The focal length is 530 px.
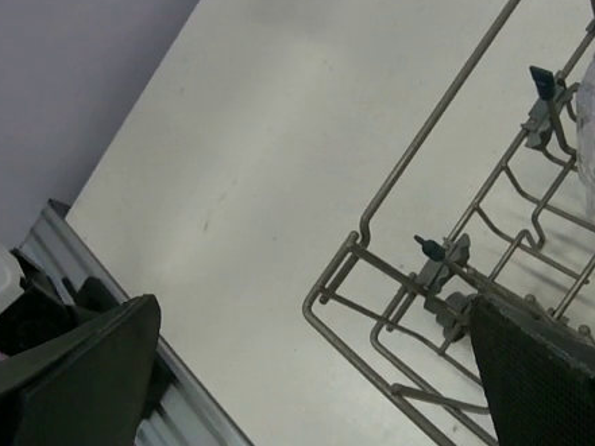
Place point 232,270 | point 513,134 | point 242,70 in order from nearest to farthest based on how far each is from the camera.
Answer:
1. point 513,134
2. point 232,270
3. point 242,70

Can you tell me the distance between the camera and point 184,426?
1.578 ft

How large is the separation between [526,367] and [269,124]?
18.94 inches

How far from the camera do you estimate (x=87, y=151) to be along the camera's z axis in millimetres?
770

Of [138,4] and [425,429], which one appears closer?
[425,429]

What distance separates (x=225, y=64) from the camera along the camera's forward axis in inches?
25.25

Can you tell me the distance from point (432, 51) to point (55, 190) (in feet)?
1.848

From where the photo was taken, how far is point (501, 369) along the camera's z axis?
0.117 metres

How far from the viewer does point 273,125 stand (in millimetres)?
553

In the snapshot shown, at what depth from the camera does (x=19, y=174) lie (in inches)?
28.61

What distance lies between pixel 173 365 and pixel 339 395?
19.0cm

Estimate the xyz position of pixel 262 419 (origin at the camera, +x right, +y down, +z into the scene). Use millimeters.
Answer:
(-29, 163, 438)

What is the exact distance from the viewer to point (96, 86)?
74.0 centimetres

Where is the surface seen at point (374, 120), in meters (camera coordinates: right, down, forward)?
(0.069, -0.092, 0.476)

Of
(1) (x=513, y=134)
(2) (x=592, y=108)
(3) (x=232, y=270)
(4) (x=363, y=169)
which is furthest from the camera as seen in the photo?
(3) (x=232, y=270)

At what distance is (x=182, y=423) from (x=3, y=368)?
419 mm

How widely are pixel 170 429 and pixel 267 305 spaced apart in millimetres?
148

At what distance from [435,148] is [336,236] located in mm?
110

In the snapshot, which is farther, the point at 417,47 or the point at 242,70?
the point at 242,70

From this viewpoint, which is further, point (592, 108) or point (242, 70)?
point (242, 70)

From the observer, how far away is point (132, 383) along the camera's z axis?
13.1cm

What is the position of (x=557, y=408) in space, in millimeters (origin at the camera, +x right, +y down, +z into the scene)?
(44, 31, 87)

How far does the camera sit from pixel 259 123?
0.566 meters
